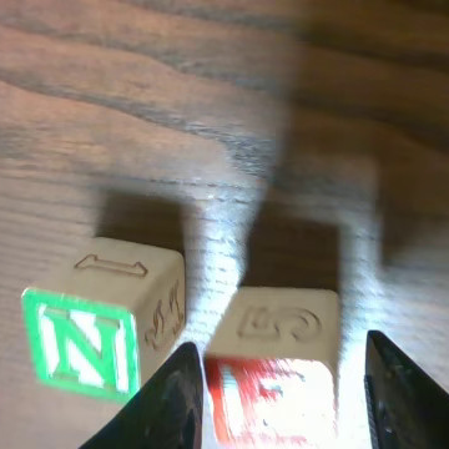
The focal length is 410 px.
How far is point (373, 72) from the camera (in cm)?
9.2
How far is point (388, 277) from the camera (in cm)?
11.0
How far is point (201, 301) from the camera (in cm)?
12.5
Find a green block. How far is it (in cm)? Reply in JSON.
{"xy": [82, 334], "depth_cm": 9.7}
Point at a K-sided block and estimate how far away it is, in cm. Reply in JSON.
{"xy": [105, 304], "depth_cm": 9.4}
